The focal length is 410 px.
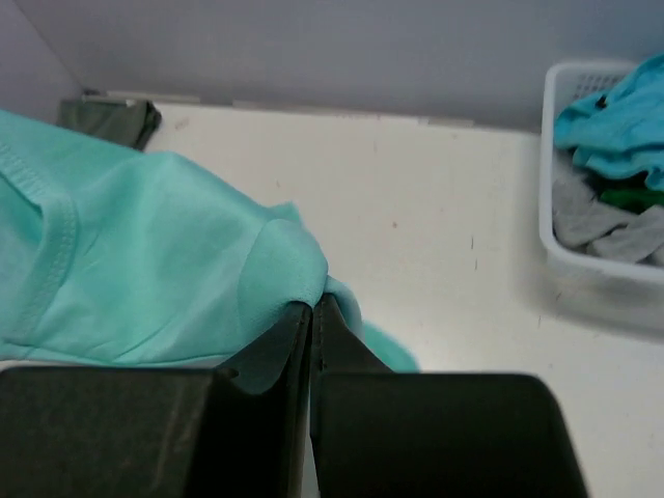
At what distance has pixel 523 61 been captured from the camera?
23.58 inches

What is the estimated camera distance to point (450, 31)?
0.59m

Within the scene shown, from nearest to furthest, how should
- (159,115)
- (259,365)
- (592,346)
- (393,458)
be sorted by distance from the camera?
(393,458) → (259,365) → (592,346) → (159,115)

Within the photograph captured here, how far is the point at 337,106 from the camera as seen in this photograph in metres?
0.76

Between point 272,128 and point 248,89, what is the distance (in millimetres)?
113

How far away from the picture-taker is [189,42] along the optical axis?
726 mm

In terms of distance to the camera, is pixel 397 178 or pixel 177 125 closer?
pixel 397 178

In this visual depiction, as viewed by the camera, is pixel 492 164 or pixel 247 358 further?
pixel 492 164

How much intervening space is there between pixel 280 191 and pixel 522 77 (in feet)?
1.36

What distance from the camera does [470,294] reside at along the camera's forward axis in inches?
20.81

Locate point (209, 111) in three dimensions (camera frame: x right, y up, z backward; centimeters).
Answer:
(-24.0, 28.0, -78.7)

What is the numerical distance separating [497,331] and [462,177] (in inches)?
9.82

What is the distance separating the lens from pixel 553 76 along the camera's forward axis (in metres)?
0.57

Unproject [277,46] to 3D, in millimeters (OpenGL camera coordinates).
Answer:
(-93, 356, -686)

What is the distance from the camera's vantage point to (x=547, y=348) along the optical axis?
481 millimetres

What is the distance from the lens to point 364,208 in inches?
24.45

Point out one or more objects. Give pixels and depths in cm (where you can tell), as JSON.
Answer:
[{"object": "dark grey-green shirt", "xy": [109, 119], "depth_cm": 75.8}, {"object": "cloth", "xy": [156, 270]}]

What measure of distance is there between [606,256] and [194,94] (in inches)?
30.70
